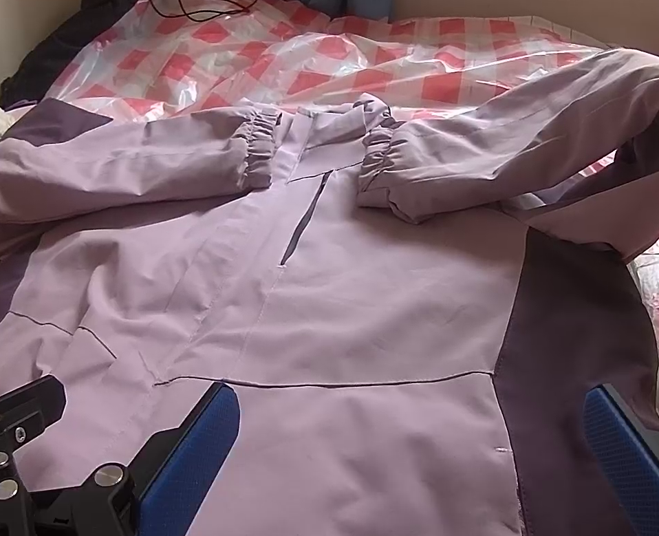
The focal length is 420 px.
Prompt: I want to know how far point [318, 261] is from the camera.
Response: 0.285 metres, roughly.

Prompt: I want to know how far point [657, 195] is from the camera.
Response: 0.189 metres, roughly.

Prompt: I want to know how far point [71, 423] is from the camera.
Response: 0.172 metres, roughly.

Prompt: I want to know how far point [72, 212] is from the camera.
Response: 0.342 metres, roughly.

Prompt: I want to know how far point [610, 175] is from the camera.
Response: 0.234 metres, roughly.

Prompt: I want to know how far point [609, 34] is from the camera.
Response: 0.748 metres, roughly.

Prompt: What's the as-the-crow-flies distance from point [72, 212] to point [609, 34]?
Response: Estimated: 1.119 metres.

